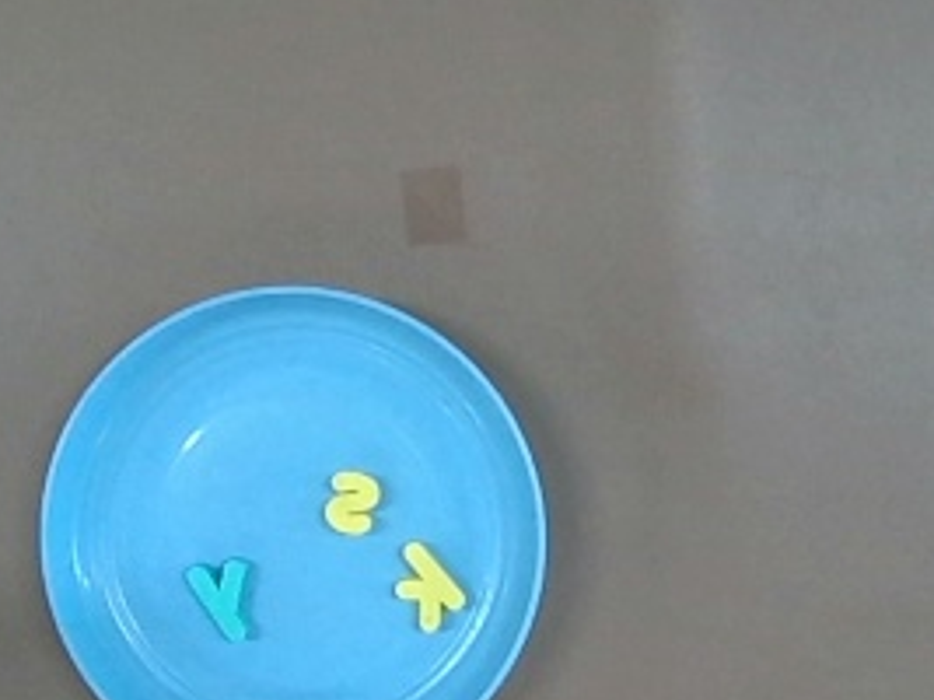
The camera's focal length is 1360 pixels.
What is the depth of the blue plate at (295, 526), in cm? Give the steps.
Actual span ≈ 19.6 cm
Edge pixels: (43, 539), (543, 539)
Span in pixels = 543 − 43 = 500 px
Depth = focal length × actual span / span in pixels = 1360 × 19.6 / 500 = 53.3 cm
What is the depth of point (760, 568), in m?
0.550
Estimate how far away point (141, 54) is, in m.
0.540
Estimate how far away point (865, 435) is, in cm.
54.5
